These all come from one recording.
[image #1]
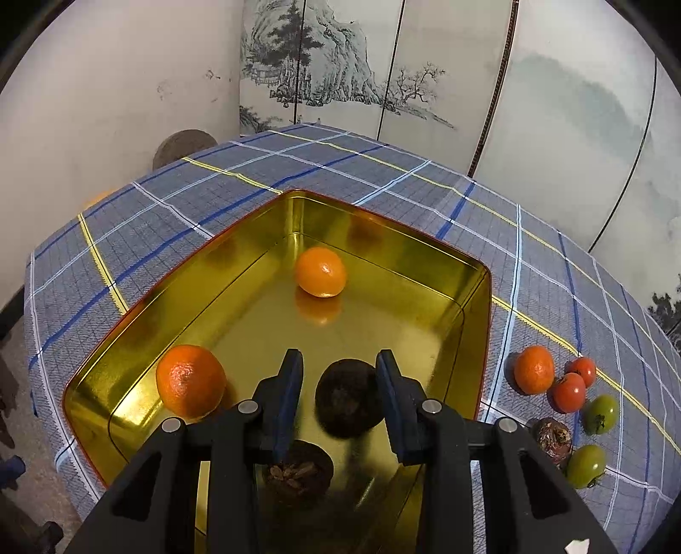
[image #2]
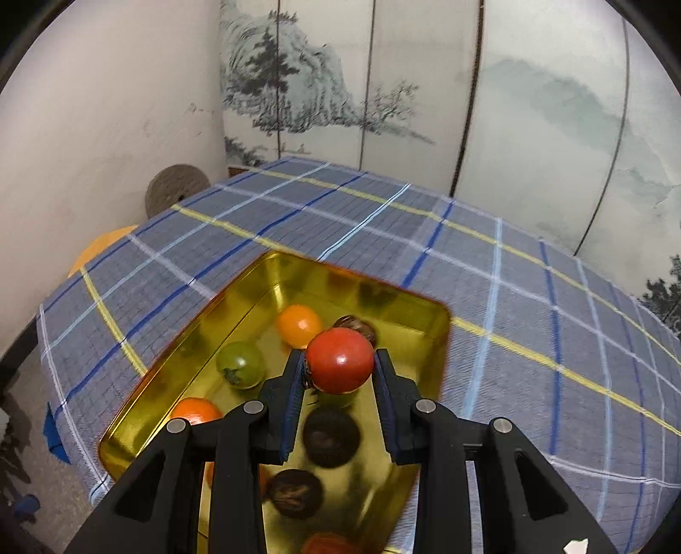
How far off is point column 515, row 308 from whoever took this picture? ~0.272 m
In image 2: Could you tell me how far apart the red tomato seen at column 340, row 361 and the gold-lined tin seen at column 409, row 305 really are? ~0.135 m
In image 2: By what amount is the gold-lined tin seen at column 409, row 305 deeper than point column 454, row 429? ~0.161 m
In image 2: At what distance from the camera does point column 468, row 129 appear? ~0.628 m
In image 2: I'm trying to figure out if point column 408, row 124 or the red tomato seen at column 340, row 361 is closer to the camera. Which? The red tomato seen at column 340, row 361
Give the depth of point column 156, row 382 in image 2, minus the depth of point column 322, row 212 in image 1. -0.073 m
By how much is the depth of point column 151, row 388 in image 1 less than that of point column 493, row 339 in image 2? 0.110 m
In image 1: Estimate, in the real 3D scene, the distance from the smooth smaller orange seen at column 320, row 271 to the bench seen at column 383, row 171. ~0.296 m
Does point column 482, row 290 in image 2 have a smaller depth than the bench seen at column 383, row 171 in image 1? Yes
